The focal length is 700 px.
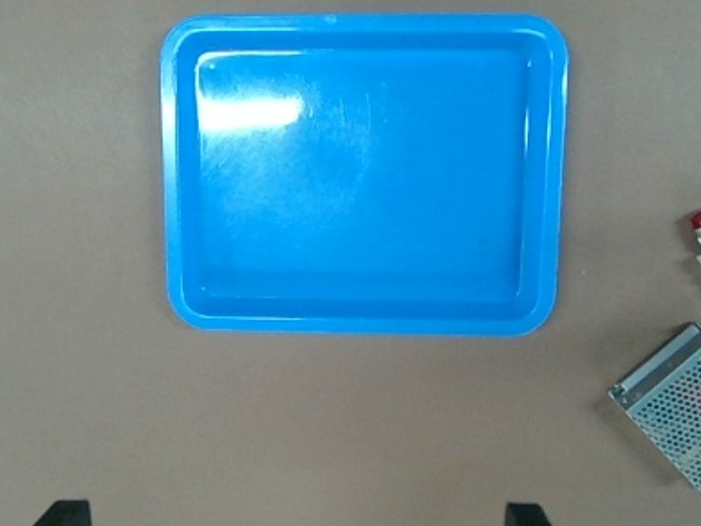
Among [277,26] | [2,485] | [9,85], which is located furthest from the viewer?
[2,485]

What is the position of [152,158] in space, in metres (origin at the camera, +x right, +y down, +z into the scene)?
(-0.176, -0.093, 0.621)

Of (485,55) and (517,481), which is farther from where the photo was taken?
(517,481)

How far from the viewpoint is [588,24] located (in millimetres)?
594

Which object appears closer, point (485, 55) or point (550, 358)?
point (485, 55)

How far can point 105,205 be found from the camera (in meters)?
0.628

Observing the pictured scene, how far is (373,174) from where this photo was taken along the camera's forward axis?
2.020 ft

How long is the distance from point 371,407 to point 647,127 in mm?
347

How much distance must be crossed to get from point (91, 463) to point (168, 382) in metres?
0.115

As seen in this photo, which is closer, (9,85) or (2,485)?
(9,85)

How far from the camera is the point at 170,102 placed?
590 mm

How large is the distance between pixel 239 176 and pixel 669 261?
1.270ft

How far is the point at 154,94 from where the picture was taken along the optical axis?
2.011ft

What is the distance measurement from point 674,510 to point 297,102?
51.4cm

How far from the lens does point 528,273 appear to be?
61.0 cm

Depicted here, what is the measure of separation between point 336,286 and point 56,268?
0.847 feet

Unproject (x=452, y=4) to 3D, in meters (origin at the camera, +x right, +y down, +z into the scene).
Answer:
(0.086, -0.218, 0.594)

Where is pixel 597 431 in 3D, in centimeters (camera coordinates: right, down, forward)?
(22.8, 15.5, 64.5)

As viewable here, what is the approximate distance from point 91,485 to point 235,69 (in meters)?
0.416

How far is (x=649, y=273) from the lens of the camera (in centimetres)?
62.3

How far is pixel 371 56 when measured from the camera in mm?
601

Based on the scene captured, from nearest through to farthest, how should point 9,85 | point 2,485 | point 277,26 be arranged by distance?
point 277,26 → point 9,85 → point 2,485

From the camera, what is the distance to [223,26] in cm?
57.7
